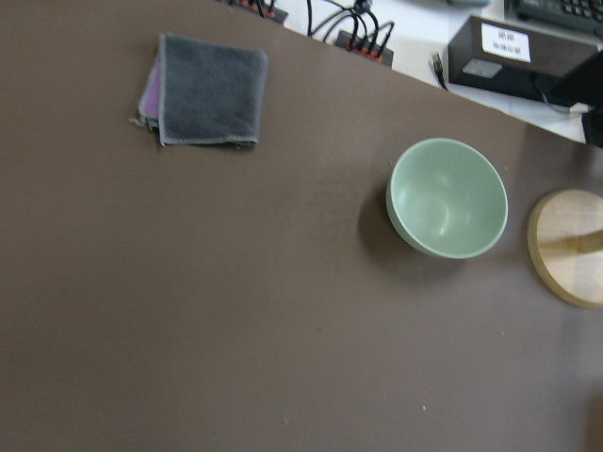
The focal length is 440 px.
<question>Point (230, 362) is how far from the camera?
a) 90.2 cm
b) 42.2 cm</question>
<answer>b</answer>
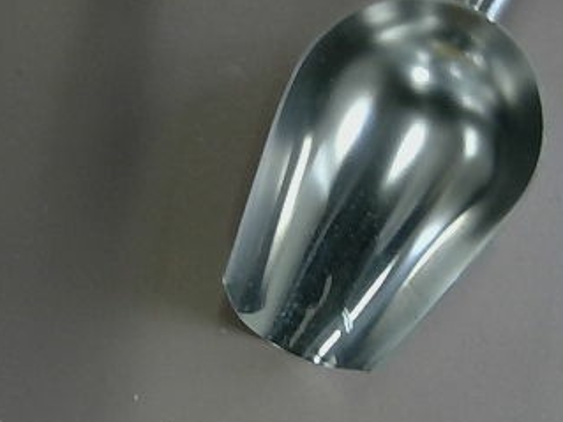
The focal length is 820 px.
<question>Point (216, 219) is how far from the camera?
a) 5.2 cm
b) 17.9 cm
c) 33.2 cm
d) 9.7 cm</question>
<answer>c</answer>
